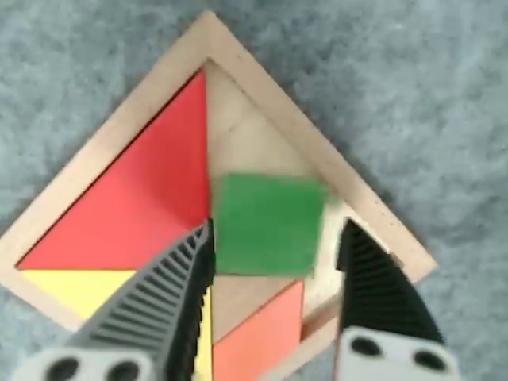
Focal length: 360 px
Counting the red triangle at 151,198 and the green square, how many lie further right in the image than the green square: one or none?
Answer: none
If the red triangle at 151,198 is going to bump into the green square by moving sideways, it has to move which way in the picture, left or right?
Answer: right
